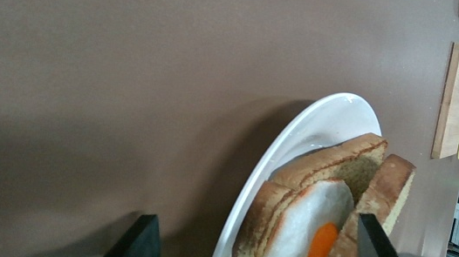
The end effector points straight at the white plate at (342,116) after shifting 0.055 metres right and 0.039 metres up.
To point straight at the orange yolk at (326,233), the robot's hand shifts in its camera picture down.
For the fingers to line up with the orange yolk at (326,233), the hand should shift 0.040 metres right.
